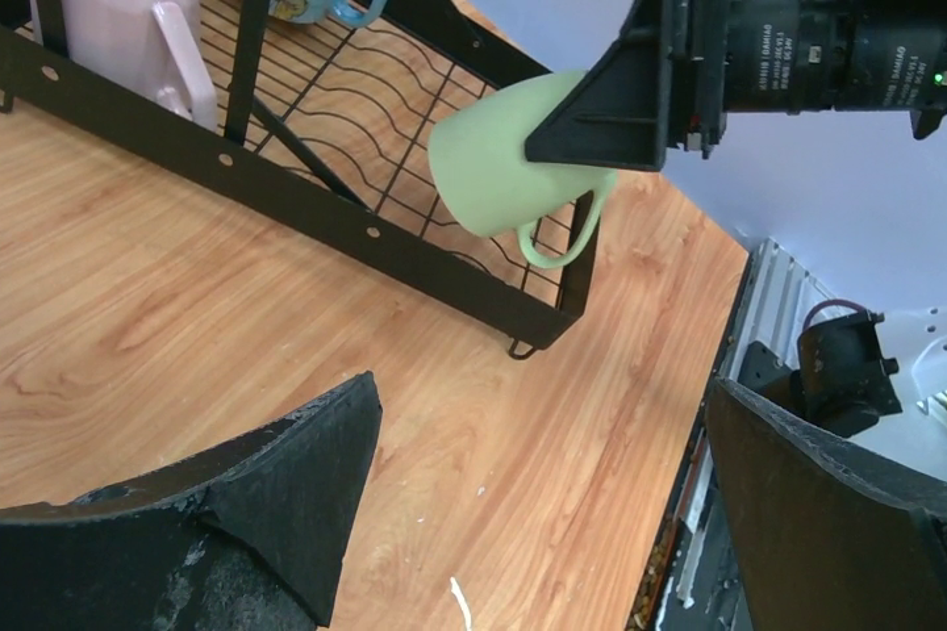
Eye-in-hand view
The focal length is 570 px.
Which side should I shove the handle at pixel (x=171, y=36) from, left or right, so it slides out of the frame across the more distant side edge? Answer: left
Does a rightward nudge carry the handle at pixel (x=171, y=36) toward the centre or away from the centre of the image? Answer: toward the centre
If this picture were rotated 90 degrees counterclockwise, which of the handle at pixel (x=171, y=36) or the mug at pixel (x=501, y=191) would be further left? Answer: the handle
